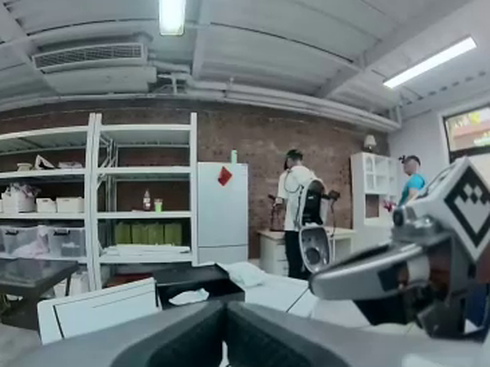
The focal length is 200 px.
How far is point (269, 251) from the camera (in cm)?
240.4
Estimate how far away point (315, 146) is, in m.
3.019
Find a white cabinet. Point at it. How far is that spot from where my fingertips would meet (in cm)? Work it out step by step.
Where the fingertips would meet: pixel (233, 296), depth ≈ 11.0 cm
White cabinet: pixel (224, 212), depth ≈ 204.8 cm
Ahead = object depth - fingertip depth = 204.8 - 11.0 = 193.8 cm
Right of the fingertips ≈ 4.3 cm
Down from the fingertips ≈ 3.2 cm
Straight-line distance = sqrt(ahead^2 + right^2 + down^2) = sqrt(193.8^2 + 4.3^2 + 3.2^2) = 193.9 cm
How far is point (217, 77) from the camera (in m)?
2.655
